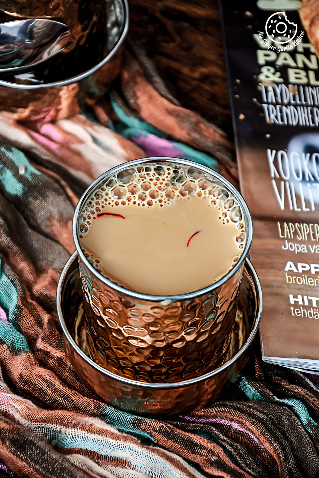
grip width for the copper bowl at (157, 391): 3.2 in
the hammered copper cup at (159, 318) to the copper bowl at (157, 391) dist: 1.7 in
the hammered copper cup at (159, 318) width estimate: 2.4 in
